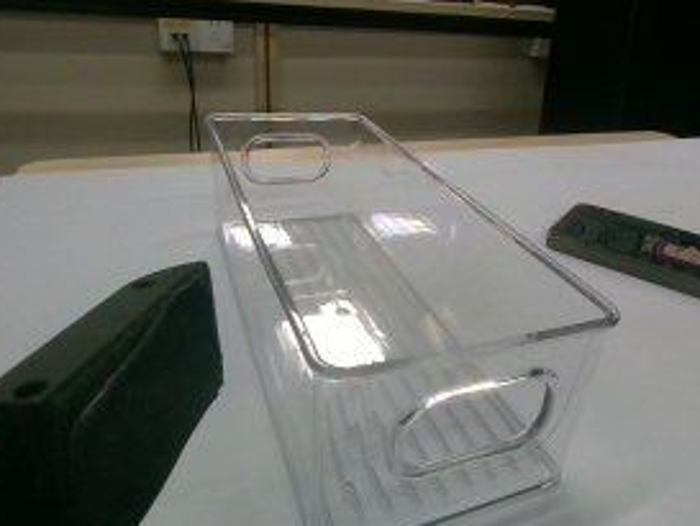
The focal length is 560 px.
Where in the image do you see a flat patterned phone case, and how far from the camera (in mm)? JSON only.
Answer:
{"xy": [665, 252], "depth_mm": 342}

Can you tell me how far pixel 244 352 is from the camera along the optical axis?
26.8cm

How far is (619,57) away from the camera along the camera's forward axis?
146.4 centimetres

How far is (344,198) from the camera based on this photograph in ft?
1.272

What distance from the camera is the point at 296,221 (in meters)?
0.386

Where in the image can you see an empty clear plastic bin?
[396, 311]

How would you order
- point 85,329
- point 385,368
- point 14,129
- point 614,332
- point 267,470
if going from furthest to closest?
point 14,129, point 614,332, point 267,470, point 385,368, point 85,329

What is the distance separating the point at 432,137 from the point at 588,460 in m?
1.758

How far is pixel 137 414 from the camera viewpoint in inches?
2.87

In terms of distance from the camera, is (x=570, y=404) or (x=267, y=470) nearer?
(x=570, y=404)

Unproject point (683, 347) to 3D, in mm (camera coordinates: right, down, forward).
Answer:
(175, 45, 272)

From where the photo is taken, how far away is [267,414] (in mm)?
234

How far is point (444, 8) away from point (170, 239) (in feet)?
3.960

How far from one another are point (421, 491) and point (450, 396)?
4.1 cm

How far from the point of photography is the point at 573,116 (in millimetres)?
1548

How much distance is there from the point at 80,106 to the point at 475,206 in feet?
4.640

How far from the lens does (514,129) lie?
6.575 feet

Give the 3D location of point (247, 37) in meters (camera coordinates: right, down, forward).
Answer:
(-0.265, -0.595, 1.494)

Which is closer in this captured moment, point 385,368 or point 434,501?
point 385,368
